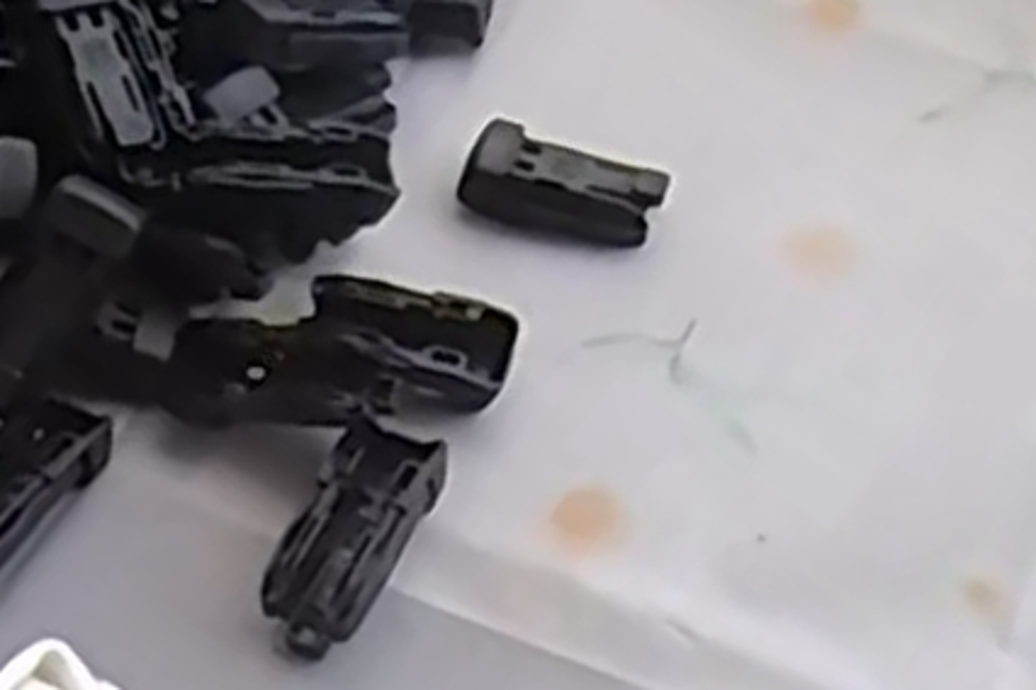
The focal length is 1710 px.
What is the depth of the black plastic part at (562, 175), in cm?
40.9
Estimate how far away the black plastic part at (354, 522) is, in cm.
34.4
